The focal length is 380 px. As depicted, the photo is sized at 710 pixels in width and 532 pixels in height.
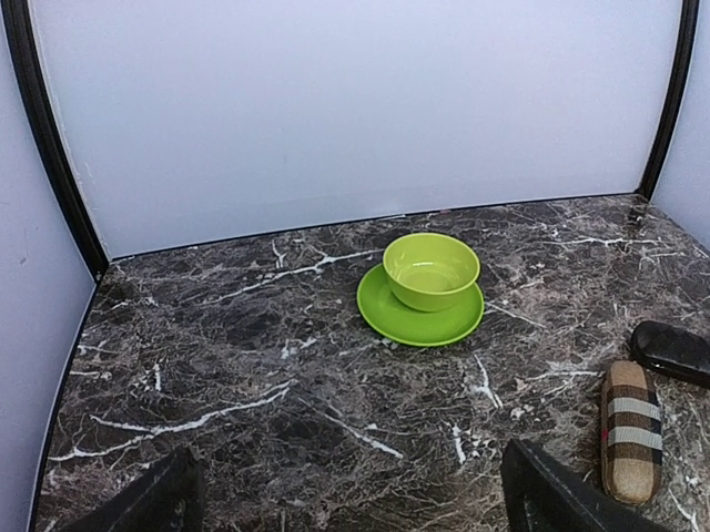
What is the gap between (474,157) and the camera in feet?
1.987

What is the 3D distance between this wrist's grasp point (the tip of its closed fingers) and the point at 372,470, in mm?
241

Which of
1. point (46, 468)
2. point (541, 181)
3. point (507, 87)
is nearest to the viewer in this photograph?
point (46, 468)

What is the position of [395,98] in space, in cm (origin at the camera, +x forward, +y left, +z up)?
(52.0, -7.3, 25.0)

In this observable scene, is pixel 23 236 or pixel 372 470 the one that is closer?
pixel 372 470

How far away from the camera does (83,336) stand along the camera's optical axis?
42.4cm

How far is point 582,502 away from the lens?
0.185 feet

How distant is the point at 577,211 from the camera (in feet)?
2.077

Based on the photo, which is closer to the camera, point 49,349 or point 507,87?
point 49,349

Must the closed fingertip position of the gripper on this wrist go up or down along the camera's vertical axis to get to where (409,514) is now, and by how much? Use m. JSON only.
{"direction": "down", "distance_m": 0.149}

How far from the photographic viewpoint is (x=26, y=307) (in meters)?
0.366

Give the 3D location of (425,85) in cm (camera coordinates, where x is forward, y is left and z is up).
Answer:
(51.5, -11.9, 27.1)

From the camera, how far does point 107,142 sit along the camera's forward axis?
0.465 metres

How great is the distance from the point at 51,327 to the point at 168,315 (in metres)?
0.181

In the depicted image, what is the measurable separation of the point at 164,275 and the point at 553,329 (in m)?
0.535

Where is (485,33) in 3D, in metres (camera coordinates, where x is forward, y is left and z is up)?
(0.474, -0.211, 0.353)

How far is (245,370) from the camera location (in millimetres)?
389

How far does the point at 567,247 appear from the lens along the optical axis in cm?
54.0

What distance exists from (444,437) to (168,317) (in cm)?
35.9

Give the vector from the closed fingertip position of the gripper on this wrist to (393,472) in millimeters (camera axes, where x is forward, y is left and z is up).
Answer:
(204, -39, -124)

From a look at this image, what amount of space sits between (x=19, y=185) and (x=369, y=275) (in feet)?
1.631

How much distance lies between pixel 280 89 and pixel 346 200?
0.683 feet

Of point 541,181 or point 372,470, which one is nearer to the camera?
point 372,470

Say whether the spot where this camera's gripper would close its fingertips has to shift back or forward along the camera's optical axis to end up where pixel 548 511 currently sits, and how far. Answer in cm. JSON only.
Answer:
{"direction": "back", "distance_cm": 2.8}

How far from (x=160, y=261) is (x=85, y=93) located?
0.283 meters

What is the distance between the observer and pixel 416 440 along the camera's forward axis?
32.0cm

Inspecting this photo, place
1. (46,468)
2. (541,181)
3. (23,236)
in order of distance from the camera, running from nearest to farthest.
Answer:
(46,468), (23,236), (541,181)
